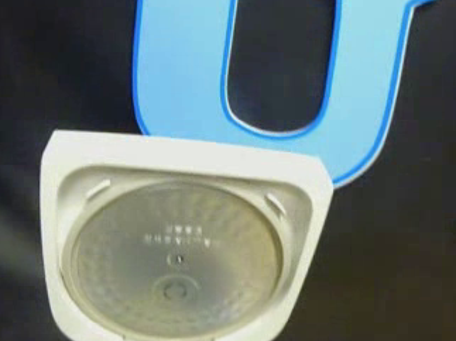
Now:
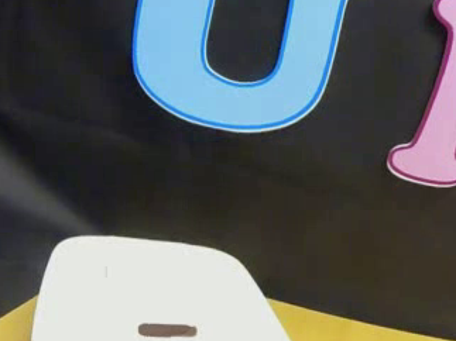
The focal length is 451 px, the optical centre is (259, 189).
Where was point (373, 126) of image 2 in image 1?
[446, 181]
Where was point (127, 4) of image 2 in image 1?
[123, 33]
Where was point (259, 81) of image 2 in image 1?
[299, 130]
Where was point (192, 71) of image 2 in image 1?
[212, 118]
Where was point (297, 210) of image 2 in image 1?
[352, 282]
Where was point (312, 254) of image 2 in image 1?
[370, 328]
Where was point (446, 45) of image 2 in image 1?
out of view
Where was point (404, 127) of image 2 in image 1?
out of view
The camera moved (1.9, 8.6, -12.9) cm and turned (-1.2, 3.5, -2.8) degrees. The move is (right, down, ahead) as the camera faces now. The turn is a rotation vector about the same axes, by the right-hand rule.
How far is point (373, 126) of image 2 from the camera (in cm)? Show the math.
In image 1: (446, 181)
Lens distortion: too large to triangulate
Estimated depth: about 59.5 cm
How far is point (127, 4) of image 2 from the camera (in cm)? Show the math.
In image 1: (123, 33)
Lens distortion: too large to triangulate
Estimated depth: about 58.4 cm
